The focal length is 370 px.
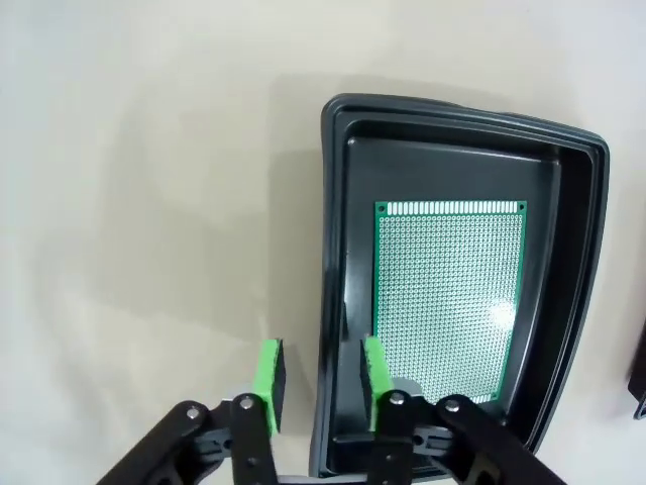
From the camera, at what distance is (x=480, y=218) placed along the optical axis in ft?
0.55

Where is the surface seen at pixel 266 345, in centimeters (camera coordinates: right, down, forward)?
(-2.1, 3.7, 13.4)

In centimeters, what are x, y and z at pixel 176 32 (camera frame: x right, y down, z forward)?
(-6.9, -10.1, 14.1)

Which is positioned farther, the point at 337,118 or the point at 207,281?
the point at 207,281

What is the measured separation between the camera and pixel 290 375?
0.600 ft

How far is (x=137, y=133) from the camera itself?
15.1cm

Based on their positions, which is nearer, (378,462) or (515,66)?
(378,462)

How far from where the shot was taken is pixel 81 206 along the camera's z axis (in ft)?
0.52

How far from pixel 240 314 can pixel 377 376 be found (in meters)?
0.08

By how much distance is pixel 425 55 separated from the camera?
0.15m

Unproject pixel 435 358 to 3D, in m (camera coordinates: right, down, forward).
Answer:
(0.060, 0.060, 0.184)

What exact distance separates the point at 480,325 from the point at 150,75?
21.0 cm

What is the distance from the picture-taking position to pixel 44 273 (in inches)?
6.46

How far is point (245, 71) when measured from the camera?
147 millimetres

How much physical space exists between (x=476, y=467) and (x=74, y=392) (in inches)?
9.06

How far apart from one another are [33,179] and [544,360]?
30.1 centimetres

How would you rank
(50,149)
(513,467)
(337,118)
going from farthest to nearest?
1. (50,149)
2. (337,118)
3. (513,467)

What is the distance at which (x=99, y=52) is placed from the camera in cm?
13.9

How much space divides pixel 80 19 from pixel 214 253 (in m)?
0.15

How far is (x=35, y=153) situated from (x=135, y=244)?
3.23 inches

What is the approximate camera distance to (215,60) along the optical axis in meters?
0.14

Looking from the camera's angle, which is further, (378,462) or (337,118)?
(337,118)

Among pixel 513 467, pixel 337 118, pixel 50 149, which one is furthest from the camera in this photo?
pixel 50 149
